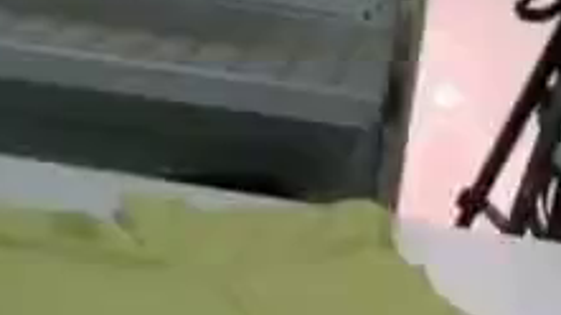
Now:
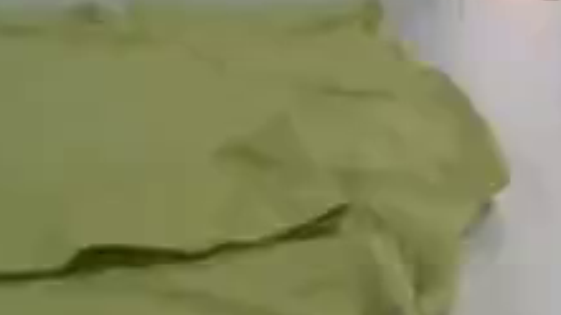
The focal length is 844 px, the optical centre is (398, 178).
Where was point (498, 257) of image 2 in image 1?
out of view
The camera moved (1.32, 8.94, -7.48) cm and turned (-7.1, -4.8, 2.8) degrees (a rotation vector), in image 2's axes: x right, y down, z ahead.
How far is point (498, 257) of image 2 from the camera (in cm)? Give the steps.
In image 1: out of view, so can't triangulate
Depth ≈ 29.6 cm
